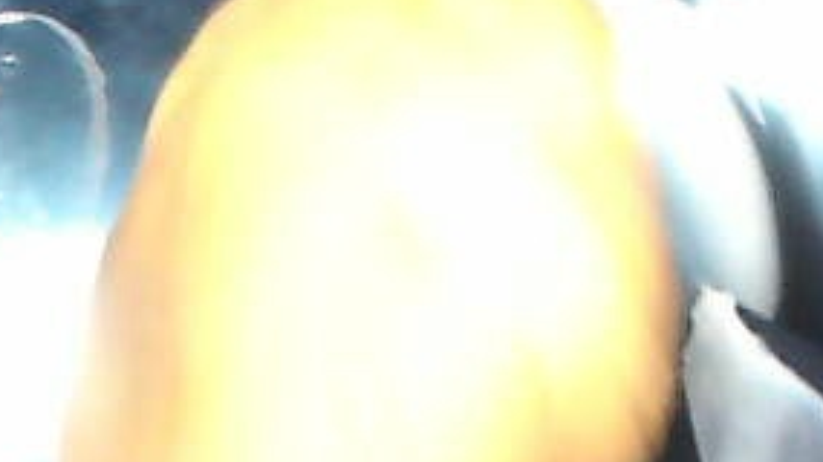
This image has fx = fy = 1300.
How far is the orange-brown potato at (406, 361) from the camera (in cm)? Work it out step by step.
Actual span ≈ 5.6 cm
Endpoints: (100, 292), (666, 421)
Span in the image = sqrt((666 - 100)^2 + (421 - 292)^2) = 581 px
Depth = focal length * actual span / span in the image = 1300 * 5.6 / 581 = 12.5 cm
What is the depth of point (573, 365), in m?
0.12
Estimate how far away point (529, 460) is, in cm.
11.7
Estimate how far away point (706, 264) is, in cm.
17.9
